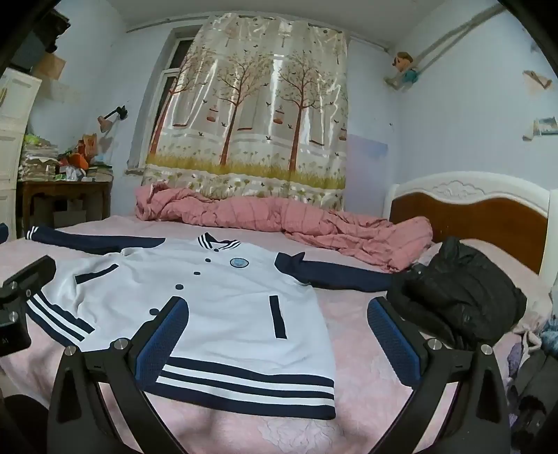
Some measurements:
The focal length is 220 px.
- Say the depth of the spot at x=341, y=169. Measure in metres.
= 1.6
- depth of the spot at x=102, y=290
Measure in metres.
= 0.3
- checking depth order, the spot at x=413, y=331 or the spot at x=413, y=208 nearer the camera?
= spot at x=413, y=331
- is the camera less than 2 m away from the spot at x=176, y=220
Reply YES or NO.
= YES
